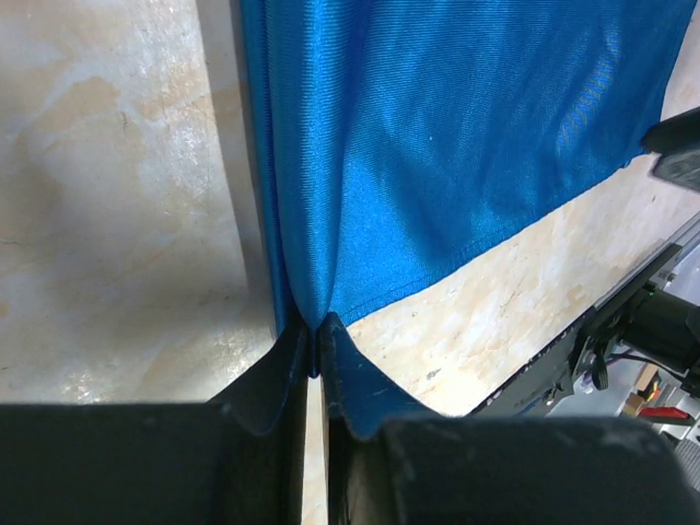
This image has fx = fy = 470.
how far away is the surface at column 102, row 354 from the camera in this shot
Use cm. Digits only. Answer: 11.0
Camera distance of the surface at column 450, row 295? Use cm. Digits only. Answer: 22.3
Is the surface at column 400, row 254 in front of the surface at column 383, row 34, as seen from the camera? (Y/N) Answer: N
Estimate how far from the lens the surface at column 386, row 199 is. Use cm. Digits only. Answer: 15.6
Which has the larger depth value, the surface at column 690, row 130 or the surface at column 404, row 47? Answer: surface at column 690, row 130
